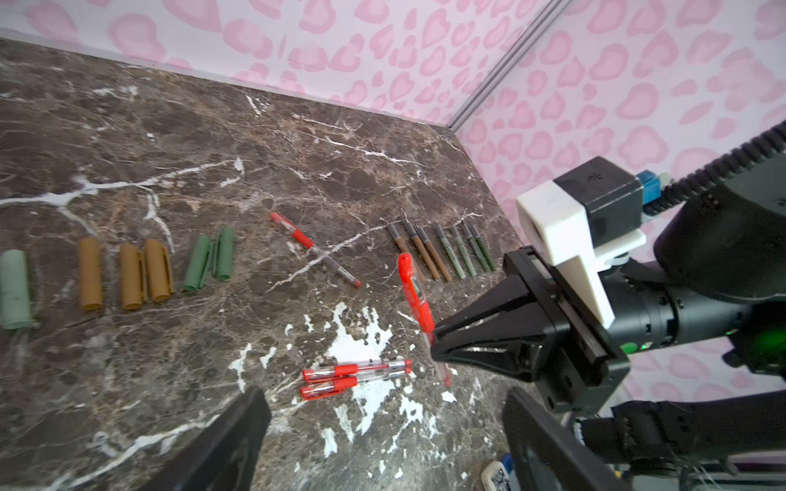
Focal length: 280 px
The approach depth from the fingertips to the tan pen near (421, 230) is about 0.418 m.
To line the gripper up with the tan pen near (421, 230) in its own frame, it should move 0.072 m right and 0.127 m down.
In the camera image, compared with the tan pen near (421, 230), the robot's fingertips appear lower.
